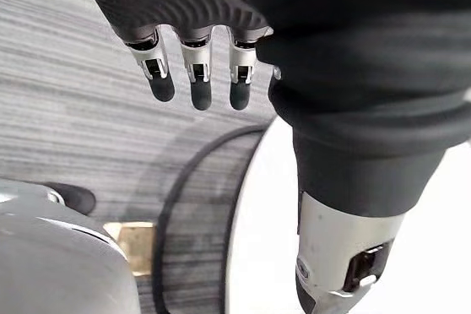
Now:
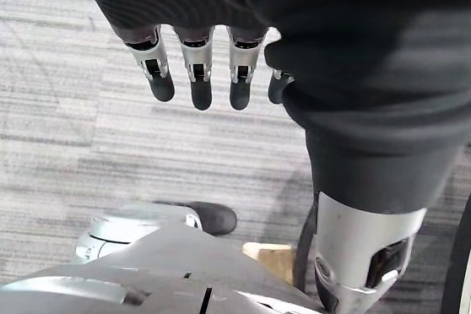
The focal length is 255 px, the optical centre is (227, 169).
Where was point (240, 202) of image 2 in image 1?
[101, 183]
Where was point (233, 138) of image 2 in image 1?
[95, 119]
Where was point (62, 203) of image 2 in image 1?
out of view
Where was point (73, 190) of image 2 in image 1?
out of view
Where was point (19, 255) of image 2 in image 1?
out of view
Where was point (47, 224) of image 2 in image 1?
out of view
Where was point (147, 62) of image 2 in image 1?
on the gripper
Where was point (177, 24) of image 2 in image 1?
on the gripper
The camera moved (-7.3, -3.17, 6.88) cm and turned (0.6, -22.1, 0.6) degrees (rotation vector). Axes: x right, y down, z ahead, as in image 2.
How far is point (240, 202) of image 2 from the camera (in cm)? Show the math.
Match in image 1: (101, 183)
Lens distortion: small
With the camera's turn undone = (101, 183) rotated by (-0.6, 22.1, -0.6) degrees = (208, 185)
Shift in x = 208 - 240 = -32 px
Pixels from centre = 208 - 227 = -19 px
Depth = (focal length * move right - pixels from centre * move ahead) / shift = (255 * (-7.3) - (-19) * 6.88) / (-32) = (-1861.5 - (-130.72)) / (-32) = -1730.78 / (-32) = 54.1 cm
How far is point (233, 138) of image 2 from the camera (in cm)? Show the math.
Match in image 1: (95, 119)
Lens distortion: small
With the camera's turn undone = (95, 119) rotated by (-0.6, 22.1, -0.6) degrees = (203, 128)
Shift in x = 203 - 233 = -30 px
Pixels from centre = 203 - 227 = -24 px
Depth = (focal length * move right - pixels from centre * move ahead) / shift = (255 * (-7.3) - (-24) * 6.88) / (-30) = (-1861.5 - (-165.12)) / (-30) = -1696.38 / (-30) = 56.5 cm
